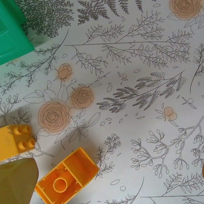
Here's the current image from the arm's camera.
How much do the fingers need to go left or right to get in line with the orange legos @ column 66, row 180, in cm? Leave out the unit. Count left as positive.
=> 5.0
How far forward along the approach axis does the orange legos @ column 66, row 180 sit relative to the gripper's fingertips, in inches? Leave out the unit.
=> 1.7
